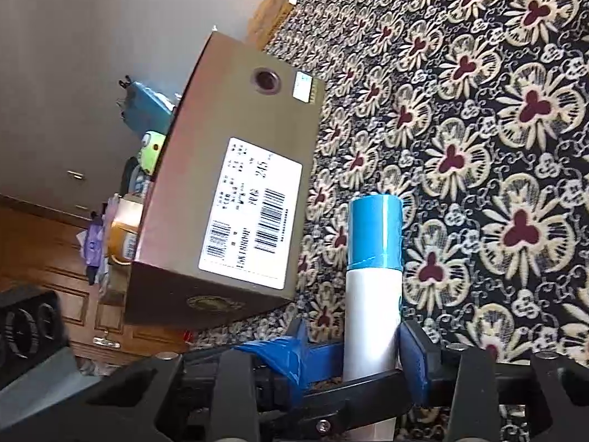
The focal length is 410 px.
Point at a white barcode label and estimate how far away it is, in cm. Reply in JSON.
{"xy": [250, 211], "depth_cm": 27.3}
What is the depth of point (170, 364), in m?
0.08
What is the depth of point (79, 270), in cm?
223.6
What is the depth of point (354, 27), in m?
0.33
